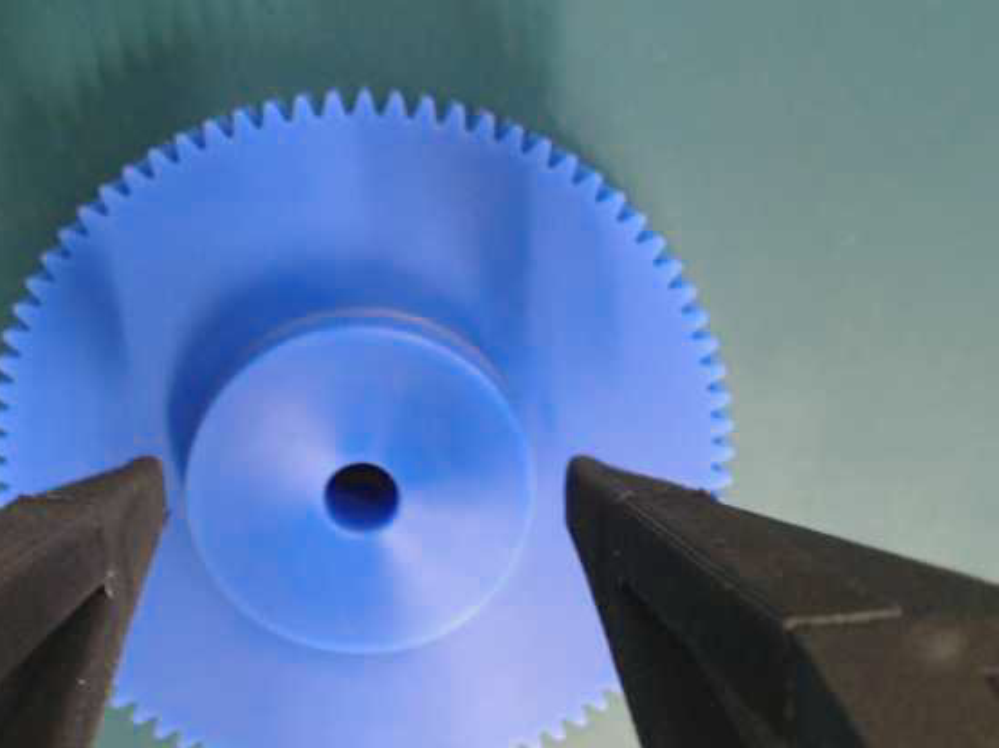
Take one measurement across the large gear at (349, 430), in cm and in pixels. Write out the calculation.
Actual size ≈ 12.2 cm
Endpoints: (181, 740), (514, 128)
Size in the image = √((514 - 181)² + (740 - 128)²) = 697 px
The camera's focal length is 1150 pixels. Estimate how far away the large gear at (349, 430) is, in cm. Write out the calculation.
Depth = focal length · actual size / size in the image = 1150 · 12.2 / 697 = 20.1 cm
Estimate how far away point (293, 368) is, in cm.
18.1
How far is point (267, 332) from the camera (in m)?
0.188
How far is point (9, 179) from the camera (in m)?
0.193
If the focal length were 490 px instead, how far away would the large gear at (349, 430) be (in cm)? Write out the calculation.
Depth = focal length · actual size / size in the image = 490 · 12.2 / 697 = 8.6 cm
